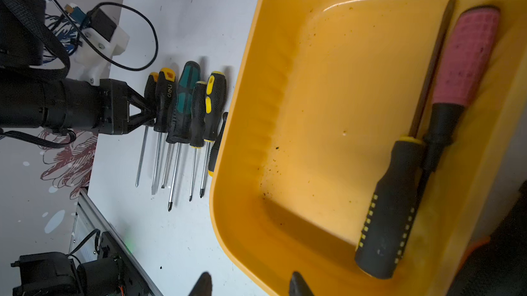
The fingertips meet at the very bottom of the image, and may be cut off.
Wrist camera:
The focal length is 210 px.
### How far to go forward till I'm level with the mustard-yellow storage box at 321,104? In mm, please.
140

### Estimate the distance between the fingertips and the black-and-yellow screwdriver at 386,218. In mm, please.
106

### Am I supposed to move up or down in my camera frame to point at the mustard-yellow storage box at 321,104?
up

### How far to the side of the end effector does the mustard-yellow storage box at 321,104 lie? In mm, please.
69 to the right

